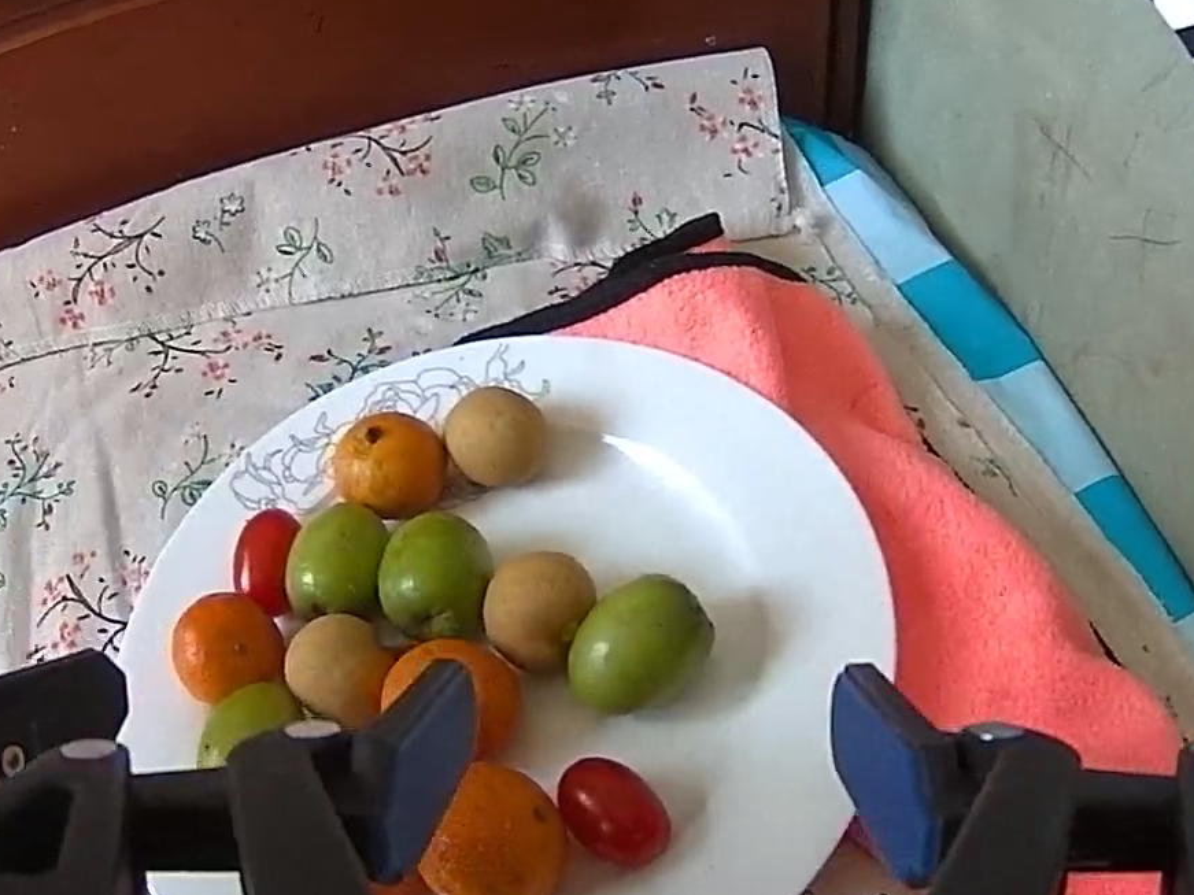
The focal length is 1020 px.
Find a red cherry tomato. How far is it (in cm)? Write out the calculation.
Location: (612, 812)
Opposite edges: (567, 768), (657, 857)
Apparent span = sqrt((657 - 567)^2 + (857 - 768)^2) = 127 px
Real span ≈ 2.7 cm
Distance = focal length * real span / apparent span = 1020 * 2.7 / 127 = 21.7 cm
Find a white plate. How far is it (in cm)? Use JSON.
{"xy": [673, 470], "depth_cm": 27.7}
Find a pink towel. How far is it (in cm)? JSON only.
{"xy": [993, 644], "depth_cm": 23.2}
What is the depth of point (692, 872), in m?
0.201
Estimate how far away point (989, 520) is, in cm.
25.2
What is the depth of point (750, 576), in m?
0.252
